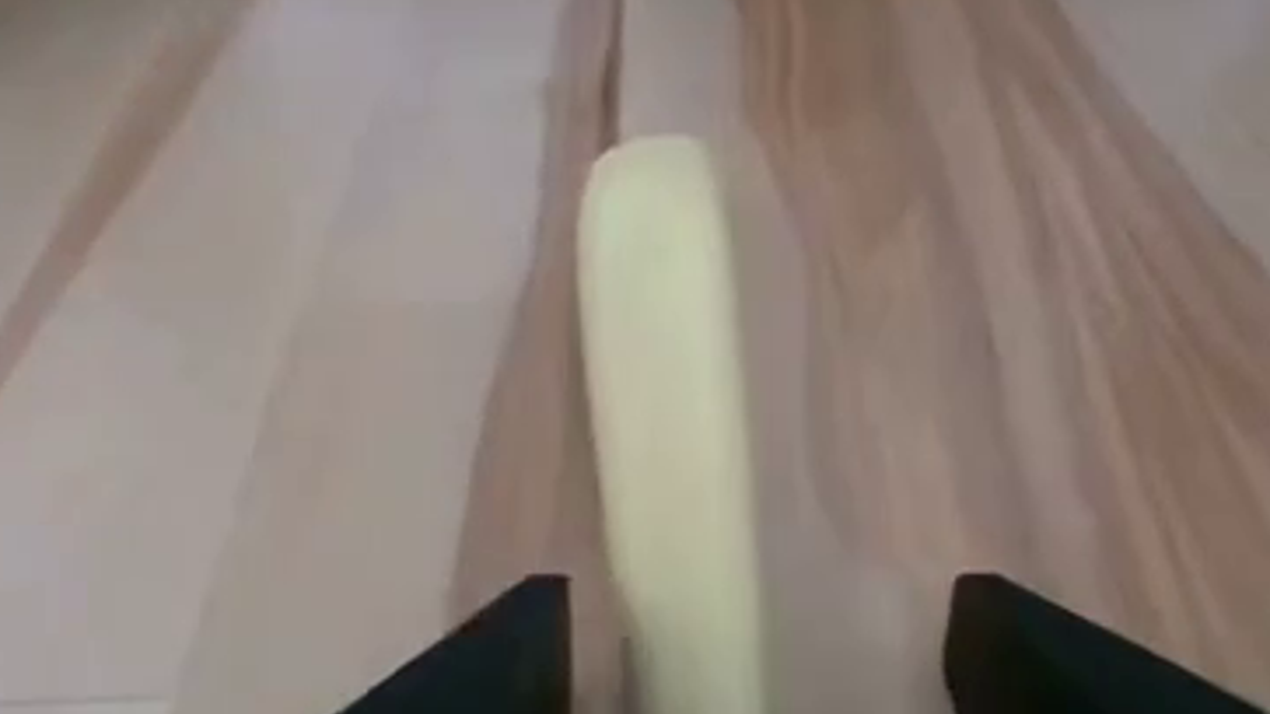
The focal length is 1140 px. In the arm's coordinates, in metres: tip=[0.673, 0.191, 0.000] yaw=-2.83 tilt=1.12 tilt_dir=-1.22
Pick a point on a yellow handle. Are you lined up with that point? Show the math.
Yellow handle: pixel (666, 428)
Going straight down, the gripper lands at: (775, 652)
Offset right in the picture: about -0.009 m
Offset up in the picture: about 0.014 m
Picture right, in the arm's axes = (cos(yaw), sin(yaw)) = (cos(-2.83), sin(-2.83)) = (-0.952, -0.307)
Picture up, in the arm's axes = (-sin(yaw), cos(yaw)) = (0.307, -0.952)
Move = offset right * picture right + offset up * picture up = -0.009 * (-0.952, -0.307) + 0.014 * (0.307, -0.952) = (0.013, -0.011) m
Target = tip + move = (0.673, 0.191) + (0.013, -0.011) = (0.686, 0.180) m
Length of the move = sqrt(0.013^2 + (-0.011)^2) = 0.017 m
Lined up (within 0.02 m)? 0.017 < 0.02, so yes
